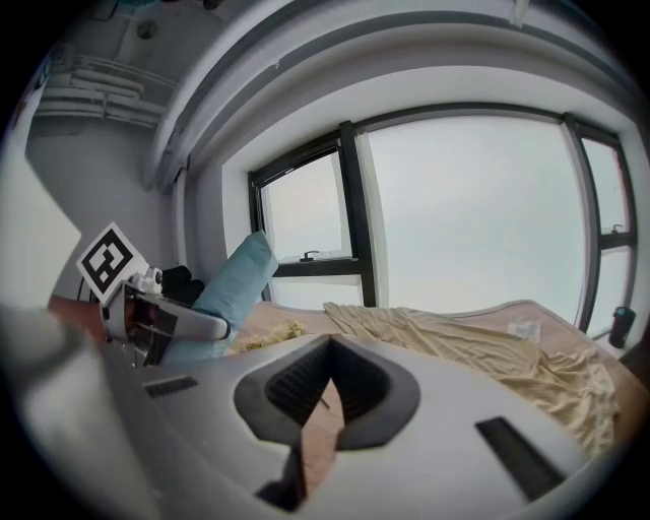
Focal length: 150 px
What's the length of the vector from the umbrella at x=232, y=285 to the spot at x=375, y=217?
Around 0.846 m, point to point.

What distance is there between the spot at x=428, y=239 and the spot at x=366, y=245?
roughly 0.356 m

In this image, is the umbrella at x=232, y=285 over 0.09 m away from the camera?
Yes

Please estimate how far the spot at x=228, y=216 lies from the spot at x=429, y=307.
Around 1.519 m, point to point.

